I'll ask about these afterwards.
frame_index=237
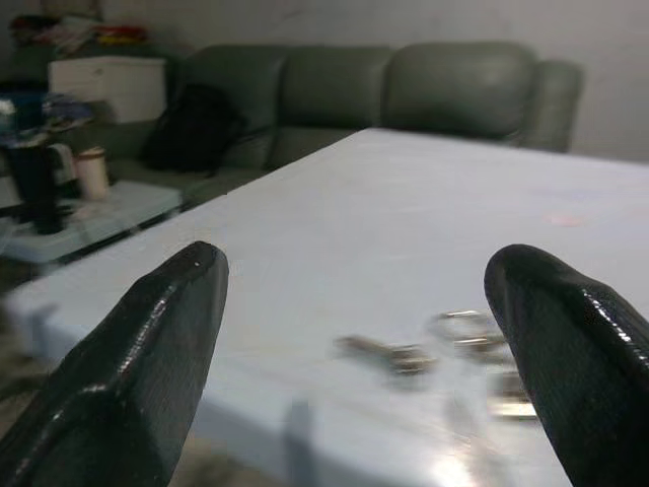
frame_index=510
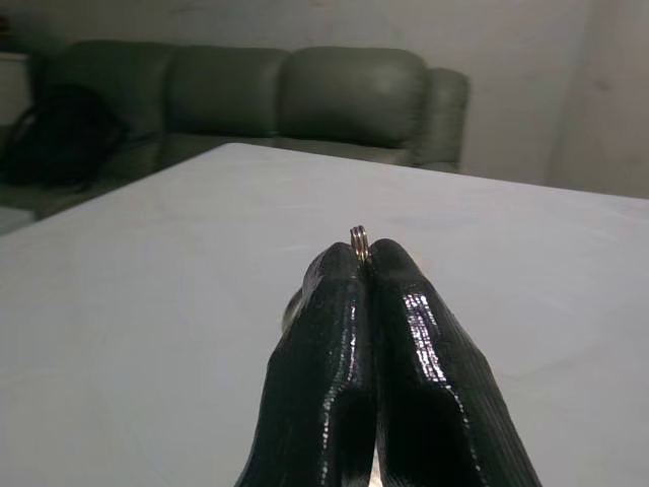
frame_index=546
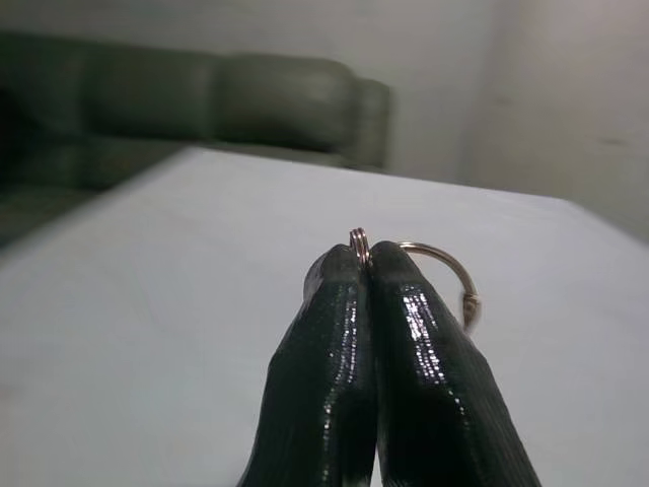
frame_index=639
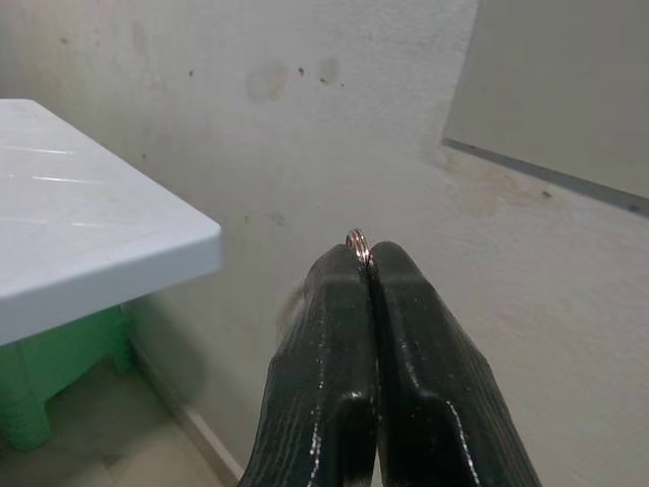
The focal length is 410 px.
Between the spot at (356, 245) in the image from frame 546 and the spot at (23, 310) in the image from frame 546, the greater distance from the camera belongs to the spot at (23, 310) in the image from frame 546.
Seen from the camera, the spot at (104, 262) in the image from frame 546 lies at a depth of 38 cm.
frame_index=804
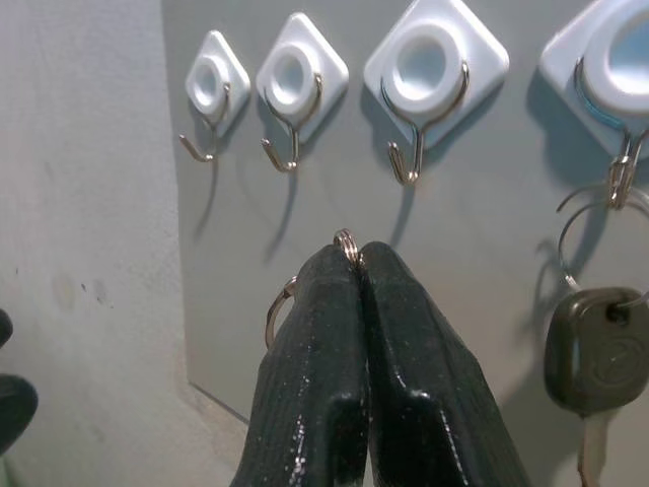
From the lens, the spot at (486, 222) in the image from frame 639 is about 33 cm away.
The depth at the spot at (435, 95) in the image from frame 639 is 34 cm.
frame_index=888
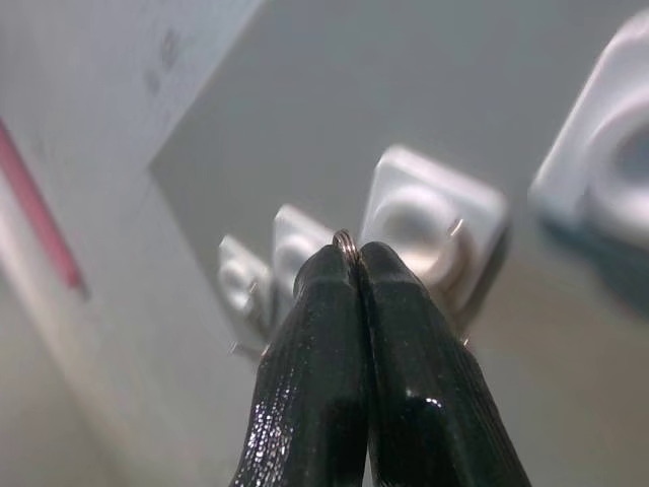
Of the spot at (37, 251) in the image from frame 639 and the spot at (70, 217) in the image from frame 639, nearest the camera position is the spot at (37, 251) in the image from frame 639.
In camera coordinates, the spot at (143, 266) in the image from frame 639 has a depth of 36 cm.
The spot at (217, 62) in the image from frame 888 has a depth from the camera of 17 cm.
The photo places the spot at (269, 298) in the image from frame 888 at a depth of 21 cm.
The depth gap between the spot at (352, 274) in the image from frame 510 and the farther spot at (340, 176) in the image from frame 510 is 73 cm.
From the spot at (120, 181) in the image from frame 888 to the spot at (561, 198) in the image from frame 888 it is 30 cm.
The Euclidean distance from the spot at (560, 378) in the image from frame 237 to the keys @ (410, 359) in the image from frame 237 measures 18 cm.
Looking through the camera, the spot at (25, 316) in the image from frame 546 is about 29 cm away.
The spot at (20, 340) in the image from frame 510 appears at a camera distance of 26 cm.
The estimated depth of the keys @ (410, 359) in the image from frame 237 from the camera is 25 cm.
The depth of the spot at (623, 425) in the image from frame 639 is 30 cm.
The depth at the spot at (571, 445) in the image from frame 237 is 7 cm.
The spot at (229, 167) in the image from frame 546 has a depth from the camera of 87 cm.
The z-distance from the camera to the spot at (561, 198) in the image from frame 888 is 9 cm.
